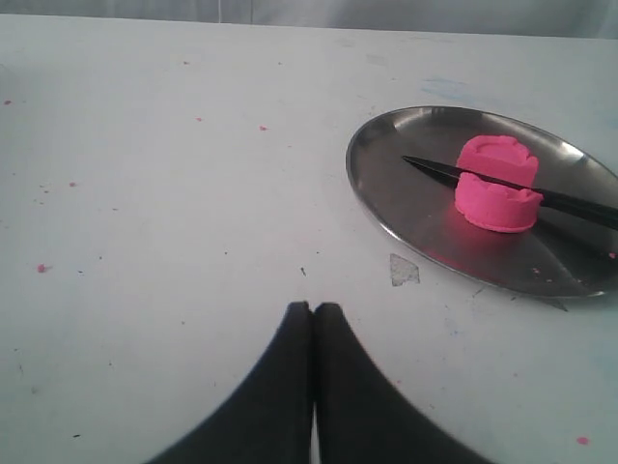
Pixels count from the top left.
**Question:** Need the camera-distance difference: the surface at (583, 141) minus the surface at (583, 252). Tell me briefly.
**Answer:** The surface at (583, 141) sits 0.144 metres further back.

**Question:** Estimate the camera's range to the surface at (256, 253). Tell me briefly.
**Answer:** 0.321 metres from the camera.

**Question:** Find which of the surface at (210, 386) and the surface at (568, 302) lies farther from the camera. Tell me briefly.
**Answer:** The surface at (568, 302) lies farther out.

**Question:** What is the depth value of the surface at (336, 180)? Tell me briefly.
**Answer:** Approximately 0.405 metres.

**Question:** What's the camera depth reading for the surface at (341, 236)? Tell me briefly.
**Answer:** Roughly 0.347 metres.

